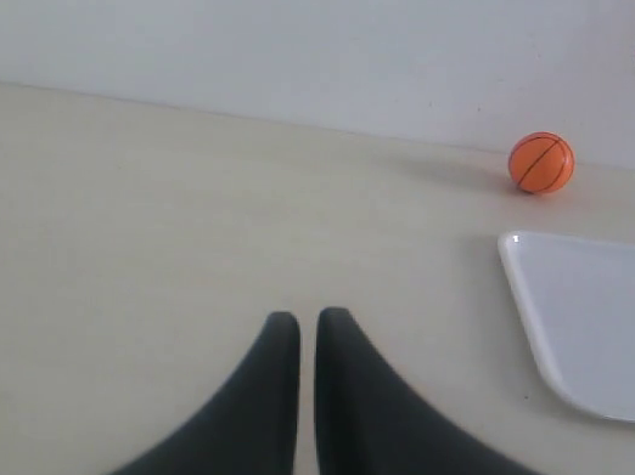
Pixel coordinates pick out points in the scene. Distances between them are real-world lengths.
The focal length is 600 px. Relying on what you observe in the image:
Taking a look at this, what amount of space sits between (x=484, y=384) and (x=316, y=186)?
263mm

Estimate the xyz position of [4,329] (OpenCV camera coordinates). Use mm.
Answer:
(-193, 57, 371)

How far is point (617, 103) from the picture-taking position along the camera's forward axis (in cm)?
64.2

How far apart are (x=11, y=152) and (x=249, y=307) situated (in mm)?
314

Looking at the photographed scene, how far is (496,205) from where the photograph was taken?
22.74 inches

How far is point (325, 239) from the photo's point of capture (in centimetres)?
49.7

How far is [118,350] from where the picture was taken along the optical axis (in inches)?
14.48

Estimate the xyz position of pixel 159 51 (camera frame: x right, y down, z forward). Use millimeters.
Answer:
(-176, -208, 664)

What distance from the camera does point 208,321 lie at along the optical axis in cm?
39.9

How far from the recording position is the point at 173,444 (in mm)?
70

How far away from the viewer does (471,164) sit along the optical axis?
65.3 cm

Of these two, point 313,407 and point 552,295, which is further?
point 552,295

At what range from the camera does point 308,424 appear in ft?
1.12

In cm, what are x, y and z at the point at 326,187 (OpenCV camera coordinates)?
(0.9, -4.8, 57.5)

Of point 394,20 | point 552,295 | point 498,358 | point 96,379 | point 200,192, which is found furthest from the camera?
point 394,20

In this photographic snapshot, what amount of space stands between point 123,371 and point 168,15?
43.0 cm

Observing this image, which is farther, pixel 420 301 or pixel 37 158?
pixel 37 158

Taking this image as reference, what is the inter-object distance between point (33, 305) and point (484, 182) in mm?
434

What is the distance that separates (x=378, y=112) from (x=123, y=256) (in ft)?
1.16

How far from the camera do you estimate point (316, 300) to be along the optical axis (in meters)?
0.43

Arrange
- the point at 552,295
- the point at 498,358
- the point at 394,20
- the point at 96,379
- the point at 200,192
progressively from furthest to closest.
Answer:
the point at 394,20, the point at 200,192, the point at 552,295, the point at 498,358, the point at 96,379

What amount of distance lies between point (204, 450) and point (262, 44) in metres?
0.63
